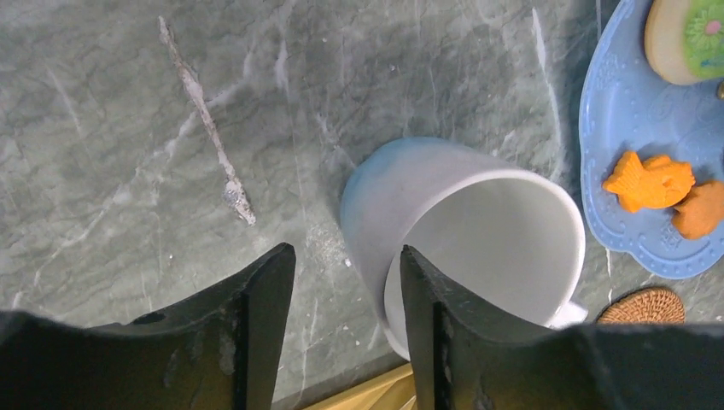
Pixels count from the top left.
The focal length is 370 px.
am i right that the spot at pixel (464, 87) is further from camera than the spot at pixel (657, 291) Answer: No.
Let me know the depth of the spot at pixel (674, 261). (in centimeters) Answer: Roughly 27.2 cm.
The spot at pixel (652, 105) — depth in centimeters? Answer: Roughly 23.5 cm.
Guess how far the spot at pixel (684, 155) is from the lens. (in centimeters) Answer: Roughly 25.4 cm.
How far does the spot at pixel (58, 334) lie from the point of view of this shot in centimeters? Answer: Roughly 3.9 cm.
